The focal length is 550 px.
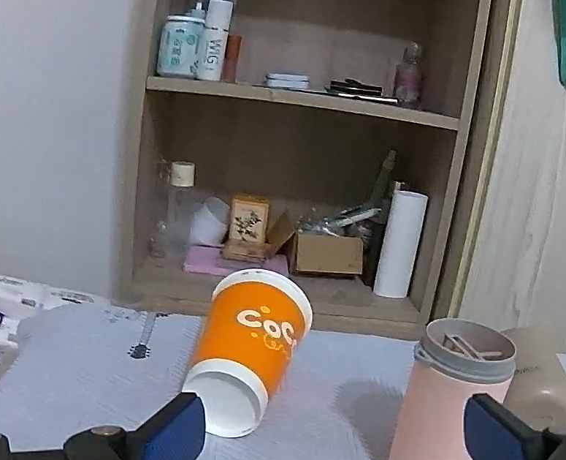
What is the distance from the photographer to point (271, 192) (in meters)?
1.081

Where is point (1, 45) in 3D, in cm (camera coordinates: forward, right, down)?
(105.4, -63.3, -41.9)

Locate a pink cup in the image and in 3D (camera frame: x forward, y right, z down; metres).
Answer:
[439,413], at (0.301, 0.092, 0.108)

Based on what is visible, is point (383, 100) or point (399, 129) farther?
point (399, 129)

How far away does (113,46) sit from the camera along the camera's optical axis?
1069 millimetres

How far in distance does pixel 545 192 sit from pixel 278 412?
1.812ft

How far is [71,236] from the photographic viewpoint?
1.175 m

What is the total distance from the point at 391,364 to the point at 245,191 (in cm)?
62.8

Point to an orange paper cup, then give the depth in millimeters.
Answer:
[248, 352], 378 millimeters

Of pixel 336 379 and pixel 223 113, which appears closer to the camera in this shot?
pixel 336 379

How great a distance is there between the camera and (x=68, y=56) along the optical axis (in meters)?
1.070

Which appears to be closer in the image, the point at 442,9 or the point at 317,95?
the point at 317,95

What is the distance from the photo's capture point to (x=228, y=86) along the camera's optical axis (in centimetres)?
76.5

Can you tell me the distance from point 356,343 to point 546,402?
0.225 metres

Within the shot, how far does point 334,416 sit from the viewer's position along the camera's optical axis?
0.414 m

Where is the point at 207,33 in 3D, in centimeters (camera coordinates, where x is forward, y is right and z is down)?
(77.3, -11.5, -29.3)

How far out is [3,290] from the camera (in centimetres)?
95.6

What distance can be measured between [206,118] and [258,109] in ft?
0.333

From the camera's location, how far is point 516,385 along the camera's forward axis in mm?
368

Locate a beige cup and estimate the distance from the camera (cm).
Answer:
(542, 375), 37.1 cm
